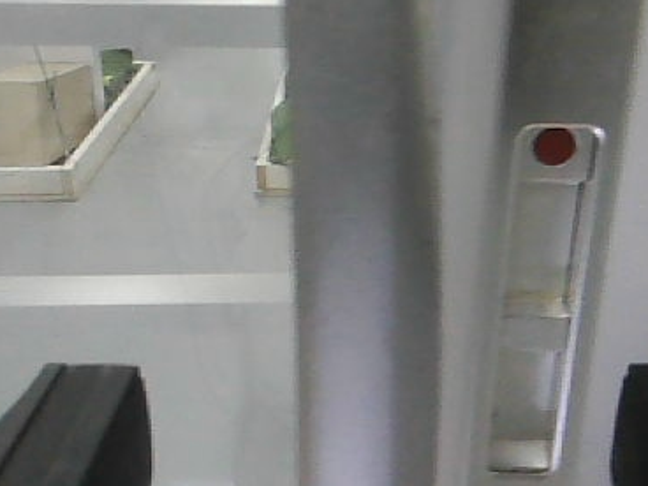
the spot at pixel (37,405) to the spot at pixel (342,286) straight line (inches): 4
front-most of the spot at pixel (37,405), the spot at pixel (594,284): spot at pixel (37,405)
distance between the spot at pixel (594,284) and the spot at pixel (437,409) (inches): 2
